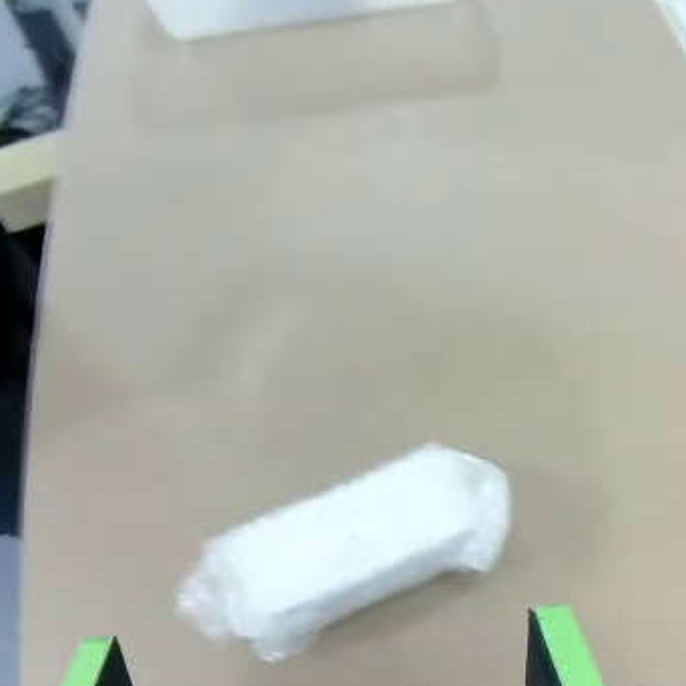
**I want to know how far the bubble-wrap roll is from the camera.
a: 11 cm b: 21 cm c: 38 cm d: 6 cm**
c

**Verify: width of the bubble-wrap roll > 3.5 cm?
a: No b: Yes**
b

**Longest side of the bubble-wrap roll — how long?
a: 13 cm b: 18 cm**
b

